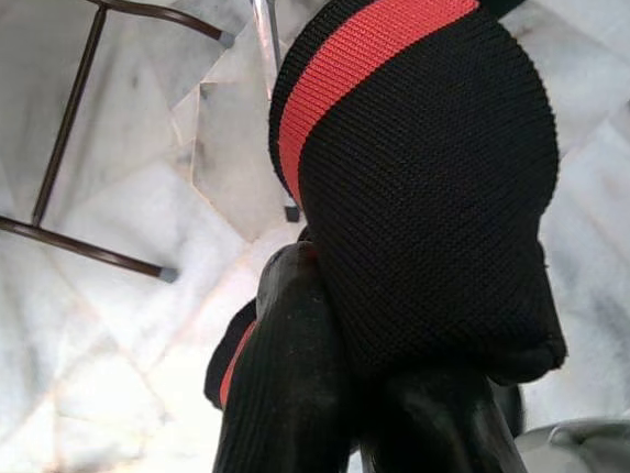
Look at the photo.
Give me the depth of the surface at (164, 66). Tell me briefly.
About 34.4 inches.
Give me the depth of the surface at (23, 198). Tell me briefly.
About 33.5 inches.
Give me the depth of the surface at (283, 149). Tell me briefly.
About 3.0 inches.
